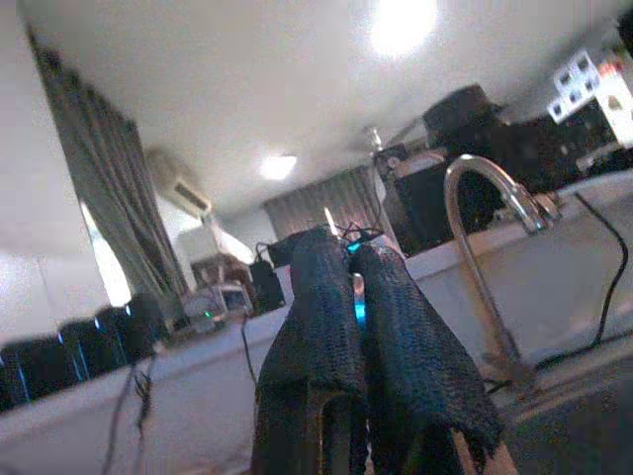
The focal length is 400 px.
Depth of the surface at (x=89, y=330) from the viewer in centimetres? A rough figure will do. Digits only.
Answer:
68
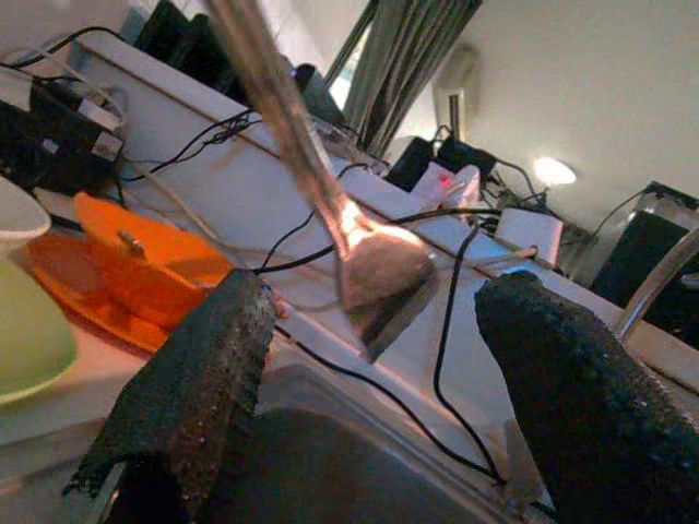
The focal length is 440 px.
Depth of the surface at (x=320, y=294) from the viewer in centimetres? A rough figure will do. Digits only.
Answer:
55
